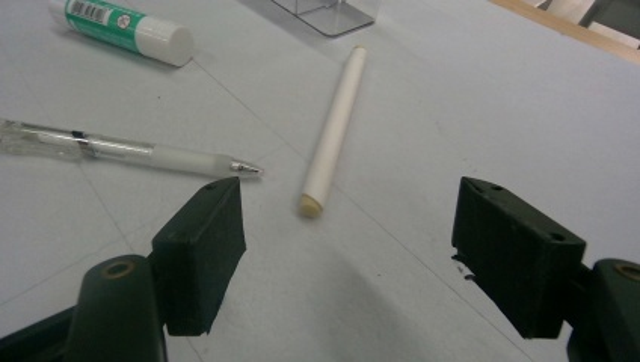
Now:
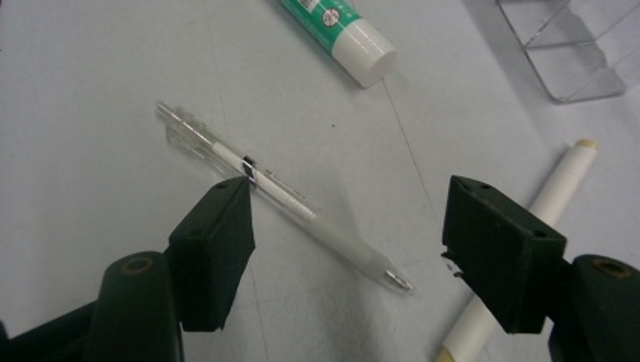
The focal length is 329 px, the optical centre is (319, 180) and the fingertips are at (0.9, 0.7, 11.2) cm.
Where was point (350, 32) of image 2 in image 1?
[143, 25]
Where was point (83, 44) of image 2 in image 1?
out of view
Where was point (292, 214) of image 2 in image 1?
[134, 159]
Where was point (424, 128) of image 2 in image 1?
[238, 78]
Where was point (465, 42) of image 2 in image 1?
[251, 23]
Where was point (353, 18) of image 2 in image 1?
[141, 17]
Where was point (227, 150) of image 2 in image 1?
[53, 133]
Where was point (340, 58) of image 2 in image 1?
[146, 50]
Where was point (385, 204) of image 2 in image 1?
[221, 131]
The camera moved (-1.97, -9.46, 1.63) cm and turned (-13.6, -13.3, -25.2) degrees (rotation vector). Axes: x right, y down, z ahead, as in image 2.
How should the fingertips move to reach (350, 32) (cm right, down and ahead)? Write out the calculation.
Same point in image 1: (143, 25)
Lens distortion: small
With the camera's turn undone = (143, 25) rotated by (13.6, 13.3, 25.2) degrees = (314, -120)
Parallax in y = -120 - 32 = -152 px
Pixels from centre = -120 - 180 = -300 px
Depth = (focal length * move down - pixels from centre * move ahead) / parallax = (329 * (-9.46) - (-300) * 1.63) / (-152) = (-3112.34 - (-489)) / (-152) = -2623.34 / (-152) = 17.3 cm
Right of the camera = (x - centre x) * depth / focal length = (350 - 319) * 17.3 / 329 = 1.6 cm
Down from the camera = (y - centre y) * depth / focal length = (32 - 180) * 17.3 / 329 = -7.8 cm
From the fingertips = (right, down, depth) - fingertips = (1.6, -7.8, 17.3) - (0.9, 0.7, 11.2) = (0.7, -8.5, 6.1) cm
Would closing now pinch that exact spot? no
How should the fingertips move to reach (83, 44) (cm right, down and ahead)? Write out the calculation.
Same point in image 1: out of view, so can't triangulate
Depth by eye ~ 17.7 cm
Right of the camera = (x - centre x) * depth / focal length = (83 - 319) * 17.7 / 329 = -12.7 cm
Down from the camera = (y - centre y) * depth / focal length = (44 - 180) * 17.7 / 329 = -7.3 cm
From the fingertips = (right, down, depth) - fingertips = (-12.7, -7.3, 17.7) - (0.9, 0.7, 11.2) = (-13.6, -8.0, 6.5) cm
Would closing now pinch that exact spot? no
